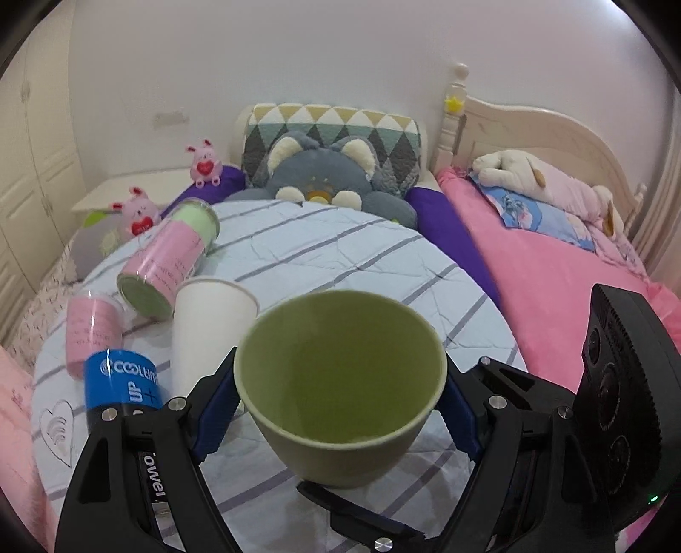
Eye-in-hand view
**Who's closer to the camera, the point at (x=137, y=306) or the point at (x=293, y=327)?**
point at (x=293, y=327)

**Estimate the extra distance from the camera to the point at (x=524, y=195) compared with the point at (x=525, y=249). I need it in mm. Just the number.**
135

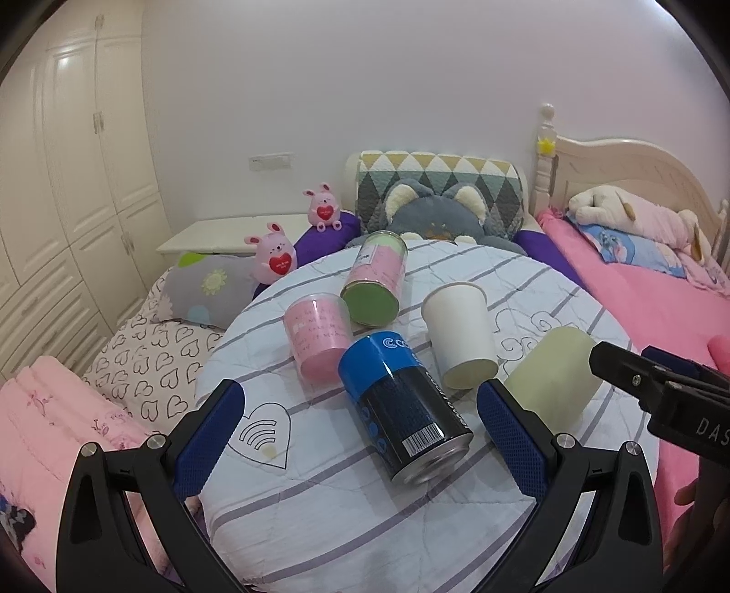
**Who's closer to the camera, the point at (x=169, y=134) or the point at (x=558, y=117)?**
point at (x=558, y=117)

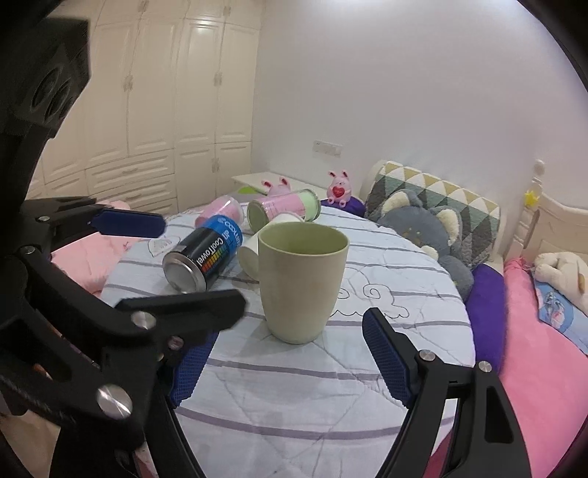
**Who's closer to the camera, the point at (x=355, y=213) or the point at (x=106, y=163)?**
point at (x=355, y=213)

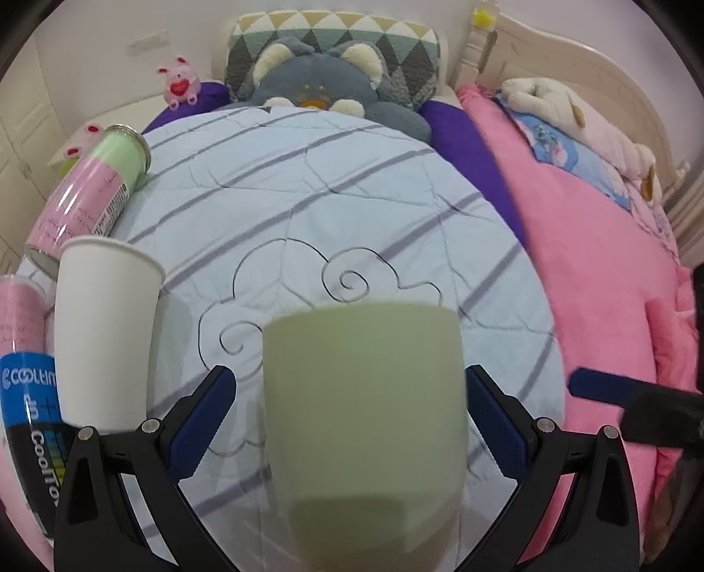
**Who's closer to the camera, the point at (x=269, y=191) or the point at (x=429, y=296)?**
point at (x=429, y=296)

